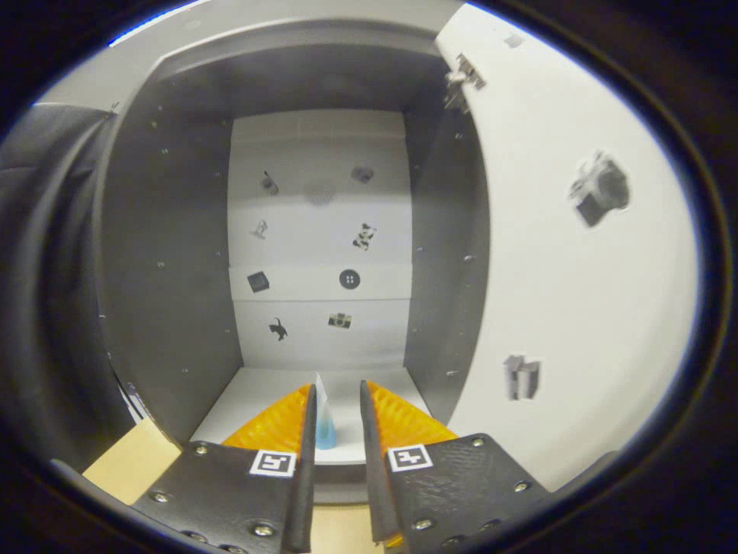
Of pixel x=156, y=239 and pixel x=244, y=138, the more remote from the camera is pixel x=244, y=138.
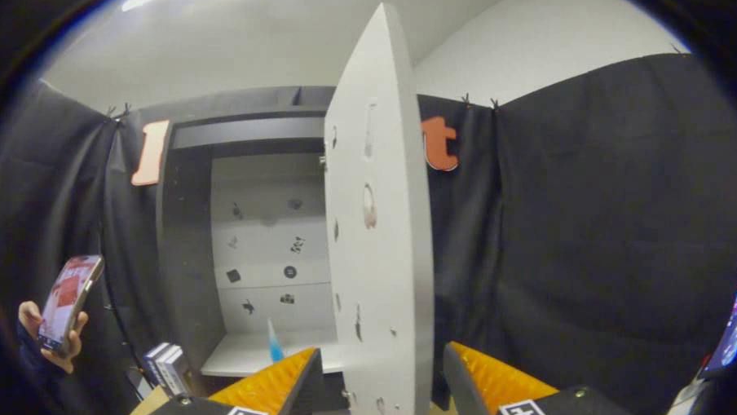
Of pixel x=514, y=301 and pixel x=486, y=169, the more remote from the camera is pixel x=486, y=169.
